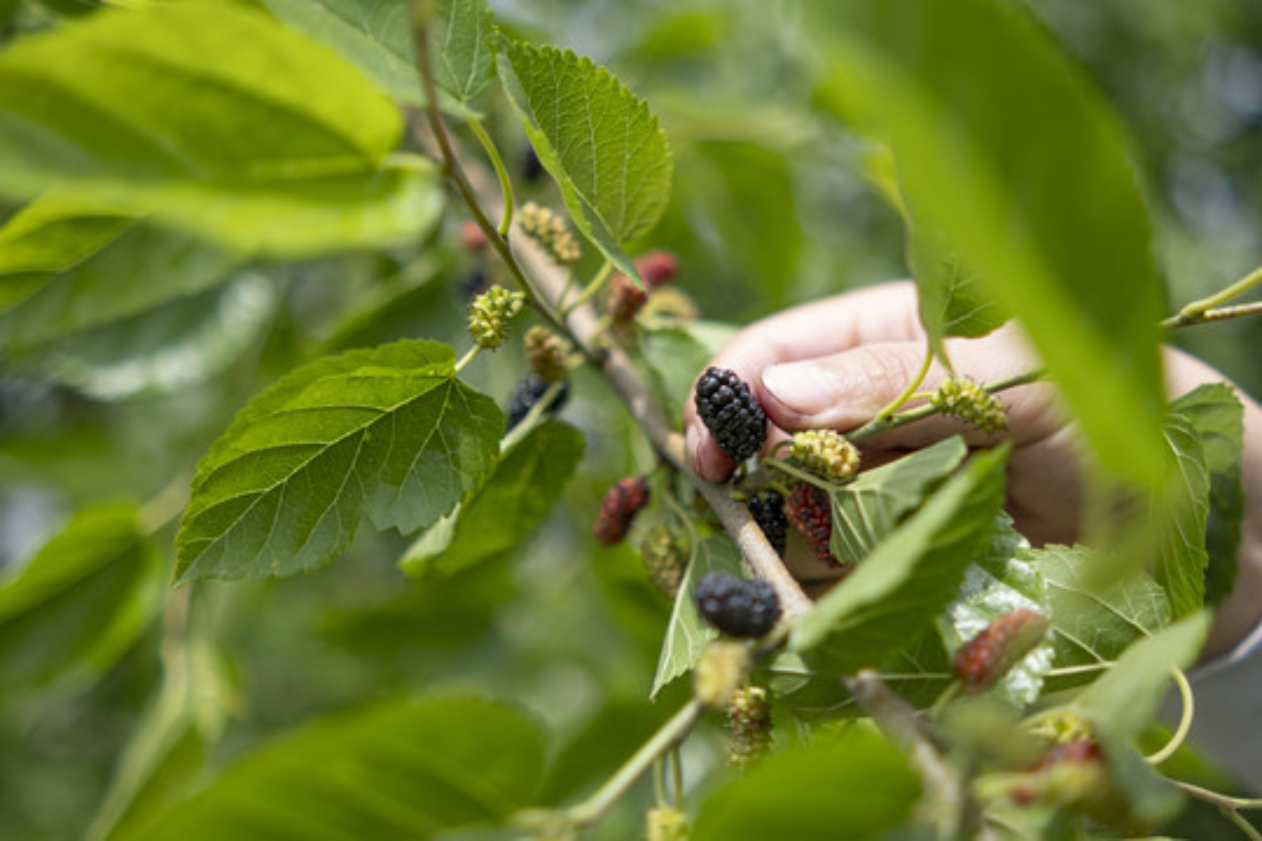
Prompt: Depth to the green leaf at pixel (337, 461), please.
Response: Roughly 10.7 inches

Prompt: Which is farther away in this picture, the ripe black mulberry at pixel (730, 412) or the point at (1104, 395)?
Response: The ripe black mulberry at pixel (730, 412)

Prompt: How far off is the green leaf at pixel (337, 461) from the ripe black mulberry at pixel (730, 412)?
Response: Roughly 3.3 inches

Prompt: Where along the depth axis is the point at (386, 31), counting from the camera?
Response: Roughly 10.4 inches

